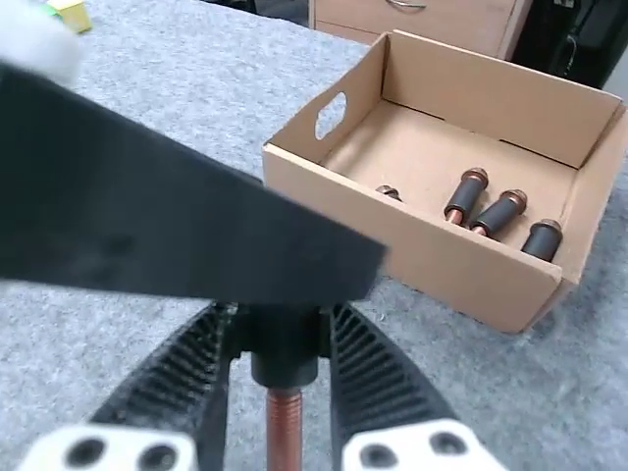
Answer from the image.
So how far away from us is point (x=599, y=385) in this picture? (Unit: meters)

0.243 m

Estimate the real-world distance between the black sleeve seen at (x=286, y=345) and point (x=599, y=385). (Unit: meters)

0.211 m

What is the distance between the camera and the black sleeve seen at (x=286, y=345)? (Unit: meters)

0.121 m

